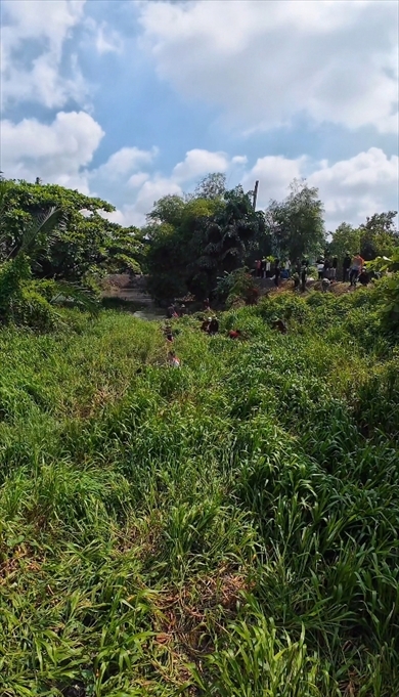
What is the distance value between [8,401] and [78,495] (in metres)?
2.17

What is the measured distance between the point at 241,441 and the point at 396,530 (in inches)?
58.8

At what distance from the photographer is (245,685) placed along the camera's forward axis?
1.89 metres

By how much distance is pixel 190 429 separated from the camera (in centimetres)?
405

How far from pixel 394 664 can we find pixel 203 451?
6.77 ft

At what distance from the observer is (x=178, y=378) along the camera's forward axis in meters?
5.62

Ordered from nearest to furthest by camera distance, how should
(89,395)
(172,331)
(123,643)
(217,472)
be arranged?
1. (123,643)
2. (217,472)
3. (89,395)
4. (172,331)

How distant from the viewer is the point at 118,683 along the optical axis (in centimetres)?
199

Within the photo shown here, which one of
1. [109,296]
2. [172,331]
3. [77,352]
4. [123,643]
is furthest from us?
[109,296]

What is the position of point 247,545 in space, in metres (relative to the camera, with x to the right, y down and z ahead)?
(0.31, 1.28, 2.81)

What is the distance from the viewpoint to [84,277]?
1502 centimetres

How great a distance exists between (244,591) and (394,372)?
3675mm

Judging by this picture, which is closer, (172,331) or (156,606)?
(156,606)

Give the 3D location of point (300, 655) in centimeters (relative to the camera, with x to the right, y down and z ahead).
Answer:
(47, 144, 203)

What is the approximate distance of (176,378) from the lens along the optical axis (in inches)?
221

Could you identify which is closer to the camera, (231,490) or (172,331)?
(231,490)

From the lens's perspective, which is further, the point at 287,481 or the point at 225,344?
the point at 225,344

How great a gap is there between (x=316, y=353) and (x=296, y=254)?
11674mm

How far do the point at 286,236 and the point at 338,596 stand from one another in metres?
16.3

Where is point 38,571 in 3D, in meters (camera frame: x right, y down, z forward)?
(-0.98, 1.36, 2.63)

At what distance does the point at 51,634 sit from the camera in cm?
216

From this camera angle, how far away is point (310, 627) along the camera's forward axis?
7.41 feet

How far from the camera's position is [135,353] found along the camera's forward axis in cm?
777
